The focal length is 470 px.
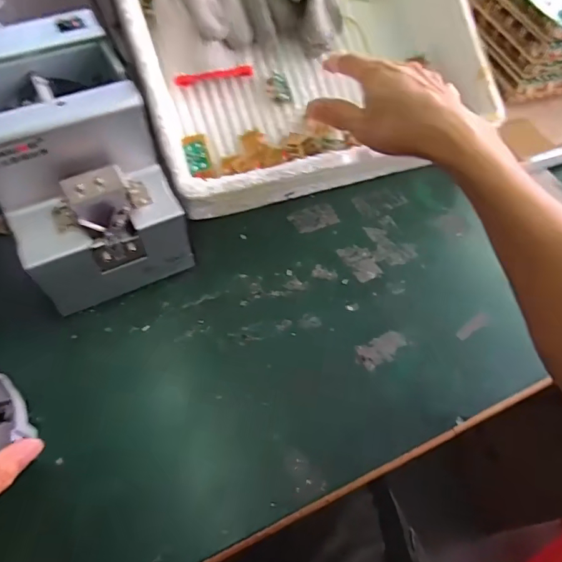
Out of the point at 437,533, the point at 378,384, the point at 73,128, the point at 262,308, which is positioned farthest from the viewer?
the point at 437,533

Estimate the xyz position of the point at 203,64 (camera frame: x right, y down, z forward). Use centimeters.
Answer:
(-7.2, -20.5, 46.9)

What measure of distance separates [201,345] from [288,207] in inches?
6.72

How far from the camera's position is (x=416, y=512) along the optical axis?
0.958 metres

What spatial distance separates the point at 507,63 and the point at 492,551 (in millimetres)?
855

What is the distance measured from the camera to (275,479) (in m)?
0.348

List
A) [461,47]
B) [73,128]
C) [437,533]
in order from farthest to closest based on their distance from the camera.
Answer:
[437,533] → [461,47] → [73,128]

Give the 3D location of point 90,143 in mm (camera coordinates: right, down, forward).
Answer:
(-142, -102, 368)

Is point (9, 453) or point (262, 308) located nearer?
point (9, 453)

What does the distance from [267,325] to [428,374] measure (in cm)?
14.6

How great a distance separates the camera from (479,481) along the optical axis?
0.899 meters

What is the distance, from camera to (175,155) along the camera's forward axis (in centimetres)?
41.7

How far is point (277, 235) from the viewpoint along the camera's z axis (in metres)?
0.472

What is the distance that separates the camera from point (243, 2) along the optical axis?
0.484 meters

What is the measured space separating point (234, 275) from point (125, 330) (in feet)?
0.356

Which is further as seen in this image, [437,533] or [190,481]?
[437,533]

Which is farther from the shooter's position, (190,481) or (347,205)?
(347,205)

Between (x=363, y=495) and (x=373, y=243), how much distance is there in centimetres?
31.3

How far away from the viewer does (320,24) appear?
47.5 cm

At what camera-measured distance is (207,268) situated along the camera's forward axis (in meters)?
0.449

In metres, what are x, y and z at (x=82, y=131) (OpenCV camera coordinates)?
(-0.143, -0.107, 0.357)

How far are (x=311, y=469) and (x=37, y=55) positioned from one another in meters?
0.383

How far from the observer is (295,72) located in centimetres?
51.5
